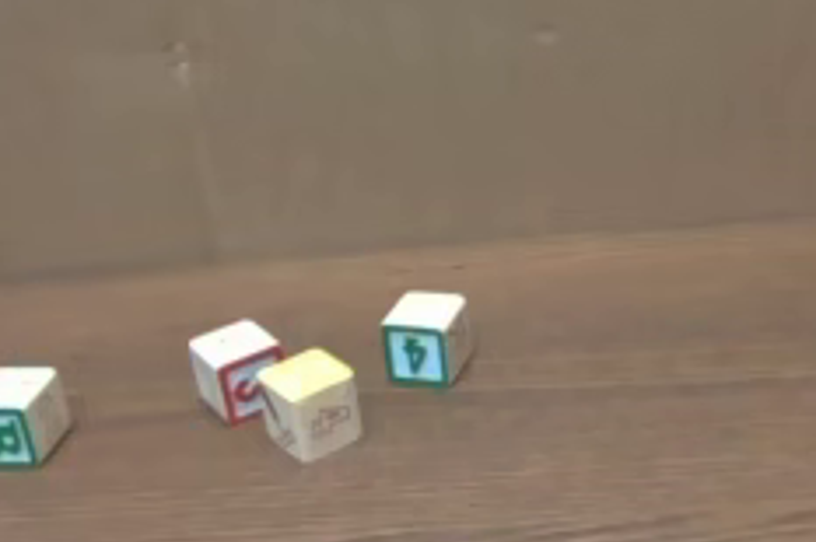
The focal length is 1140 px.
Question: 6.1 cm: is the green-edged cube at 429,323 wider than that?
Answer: Nope.

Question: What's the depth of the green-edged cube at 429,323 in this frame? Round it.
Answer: Around 49 cm.

